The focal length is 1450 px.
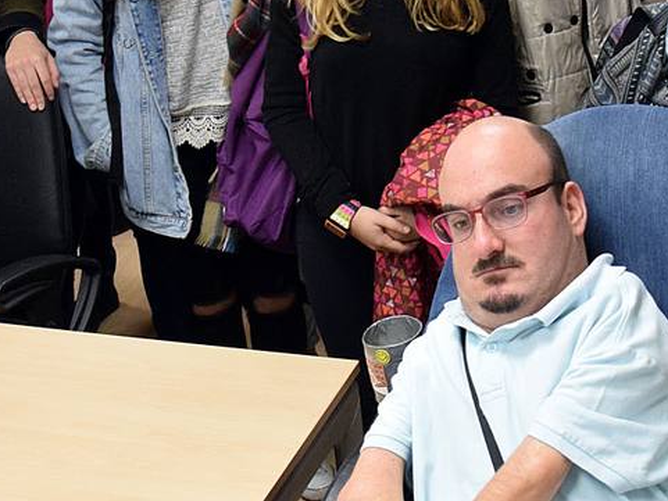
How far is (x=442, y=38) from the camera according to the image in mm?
2480

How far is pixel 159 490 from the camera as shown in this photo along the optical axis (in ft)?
6.45

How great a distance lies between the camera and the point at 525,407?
183cm

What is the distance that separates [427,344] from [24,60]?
47.3 inches

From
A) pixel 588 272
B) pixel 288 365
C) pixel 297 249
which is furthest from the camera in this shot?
pixel 297 249

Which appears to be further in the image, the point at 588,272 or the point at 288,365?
the point at 288,365

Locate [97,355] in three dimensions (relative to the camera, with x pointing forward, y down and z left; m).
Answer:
(2.35, 0.17, 0.38)

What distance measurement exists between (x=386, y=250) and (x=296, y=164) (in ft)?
0.78

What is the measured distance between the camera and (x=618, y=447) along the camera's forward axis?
5.64ft

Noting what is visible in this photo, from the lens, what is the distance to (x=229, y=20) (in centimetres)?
281

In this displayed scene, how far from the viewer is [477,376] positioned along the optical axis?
6.14 ft

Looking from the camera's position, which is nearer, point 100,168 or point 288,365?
point 288,365

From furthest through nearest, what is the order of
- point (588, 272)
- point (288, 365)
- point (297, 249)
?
point (297, 249) > point (288, 365) > point (588, 272)

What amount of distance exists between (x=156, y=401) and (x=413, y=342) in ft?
1.36

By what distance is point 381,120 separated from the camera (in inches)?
99.9

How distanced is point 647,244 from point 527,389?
253 mm

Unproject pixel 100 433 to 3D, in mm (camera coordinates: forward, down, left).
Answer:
(2122, 265, 340)

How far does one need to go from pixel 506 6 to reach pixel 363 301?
602 millimetres

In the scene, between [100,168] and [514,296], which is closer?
[514,296]

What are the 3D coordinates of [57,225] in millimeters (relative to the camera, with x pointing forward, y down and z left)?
(2747, -48, 526)

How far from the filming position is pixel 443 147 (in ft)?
7.94

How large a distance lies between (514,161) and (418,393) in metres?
0.33

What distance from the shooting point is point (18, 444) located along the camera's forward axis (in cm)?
211
